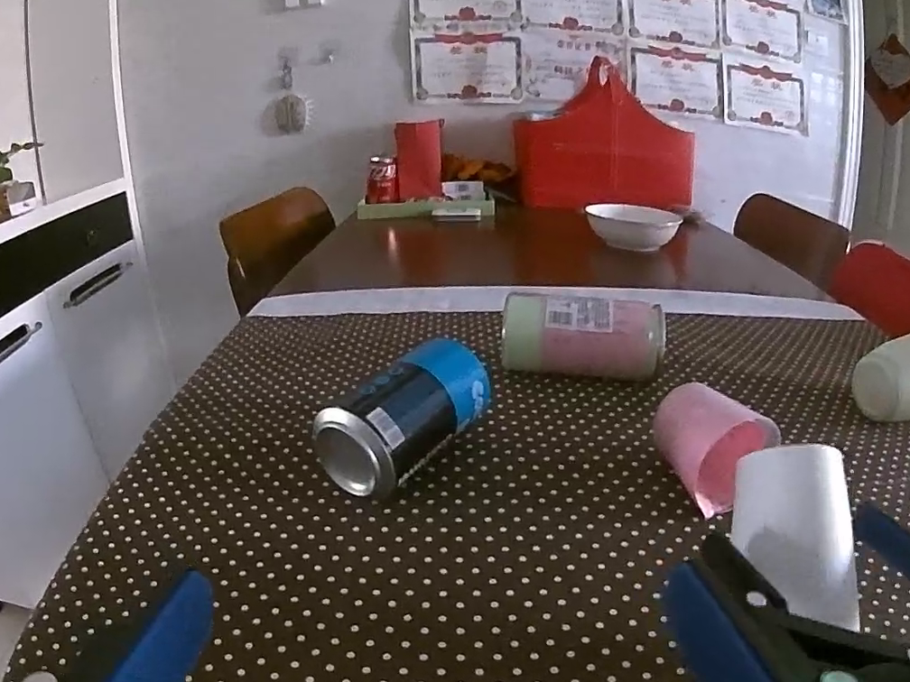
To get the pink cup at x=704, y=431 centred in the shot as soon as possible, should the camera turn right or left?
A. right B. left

A

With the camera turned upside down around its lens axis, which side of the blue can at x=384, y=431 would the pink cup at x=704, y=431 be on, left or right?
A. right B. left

B

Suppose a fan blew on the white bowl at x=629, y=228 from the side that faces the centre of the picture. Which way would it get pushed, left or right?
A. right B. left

A

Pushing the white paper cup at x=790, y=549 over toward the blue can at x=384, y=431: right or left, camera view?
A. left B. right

A

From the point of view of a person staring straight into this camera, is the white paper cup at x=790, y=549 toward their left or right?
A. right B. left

B

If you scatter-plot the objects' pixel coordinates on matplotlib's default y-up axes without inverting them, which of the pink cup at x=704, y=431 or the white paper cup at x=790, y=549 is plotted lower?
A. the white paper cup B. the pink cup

B

